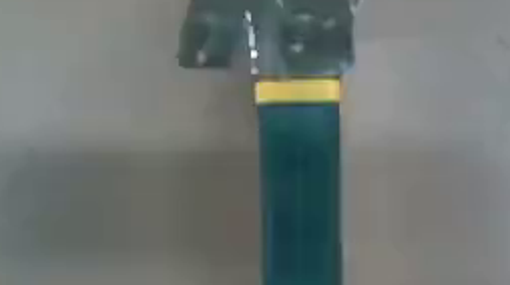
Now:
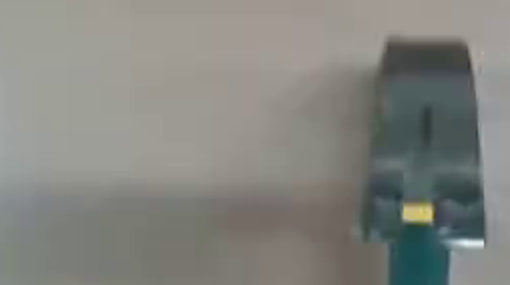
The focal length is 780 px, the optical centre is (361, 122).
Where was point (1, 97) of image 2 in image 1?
out of view
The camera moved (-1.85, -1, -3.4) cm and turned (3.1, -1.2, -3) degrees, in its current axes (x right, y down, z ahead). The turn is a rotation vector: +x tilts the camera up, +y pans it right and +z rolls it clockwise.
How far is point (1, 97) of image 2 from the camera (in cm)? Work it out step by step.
In image 1: out of view, so can't triangulate
Depth by eye ≈ 24.5 cm
